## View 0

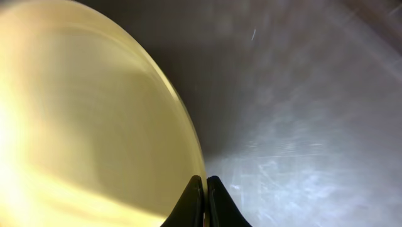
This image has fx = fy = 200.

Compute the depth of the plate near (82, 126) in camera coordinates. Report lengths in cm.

about 10.4 centimeters

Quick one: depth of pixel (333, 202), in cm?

about 14.5 centimeters

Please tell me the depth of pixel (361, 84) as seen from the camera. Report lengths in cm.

about 13.8 centimeters

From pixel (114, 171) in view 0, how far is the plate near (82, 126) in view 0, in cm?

about 2.8 centimeters

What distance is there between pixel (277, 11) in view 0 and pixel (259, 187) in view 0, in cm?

about 12.4 centimeters

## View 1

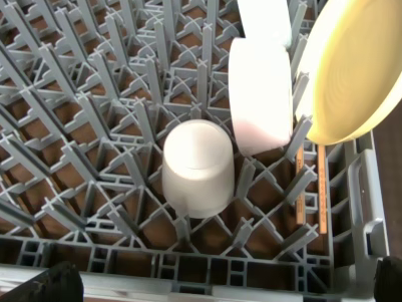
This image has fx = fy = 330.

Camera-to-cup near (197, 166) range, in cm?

about 26.5 centimeters

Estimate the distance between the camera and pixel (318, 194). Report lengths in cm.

about 34.8 centimeters

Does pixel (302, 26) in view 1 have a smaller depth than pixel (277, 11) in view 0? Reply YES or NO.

NO

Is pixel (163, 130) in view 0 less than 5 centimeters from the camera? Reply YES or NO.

NO

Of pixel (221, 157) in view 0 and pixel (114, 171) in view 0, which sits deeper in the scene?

pixel (221, 157) in view 0

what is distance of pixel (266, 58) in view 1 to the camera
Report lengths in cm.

about 29.1 centimeters

